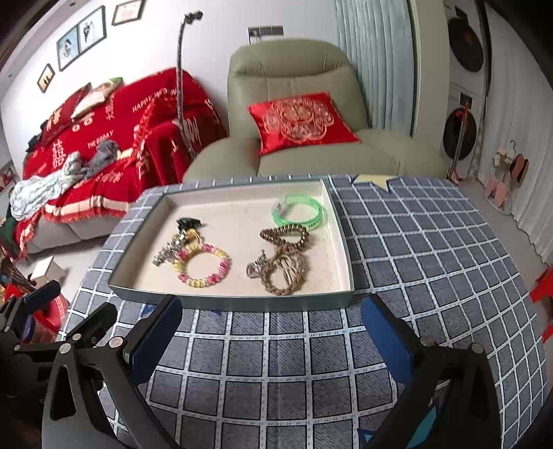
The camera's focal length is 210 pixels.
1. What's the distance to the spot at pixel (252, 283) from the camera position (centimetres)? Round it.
Roughly 23 cm from the viewpoint.
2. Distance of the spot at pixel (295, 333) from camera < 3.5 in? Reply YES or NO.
NO
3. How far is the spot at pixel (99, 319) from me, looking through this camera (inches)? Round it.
About 4 in from the camera.
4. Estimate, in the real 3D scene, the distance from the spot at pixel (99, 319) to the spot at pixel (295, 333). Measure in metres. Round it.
My estimate is 0.17 m.
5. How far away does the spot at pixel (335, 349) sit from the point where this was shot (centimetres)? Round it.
That's 17 cm.
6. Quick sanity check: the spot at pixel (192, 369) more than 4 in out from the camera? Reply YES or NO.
YES
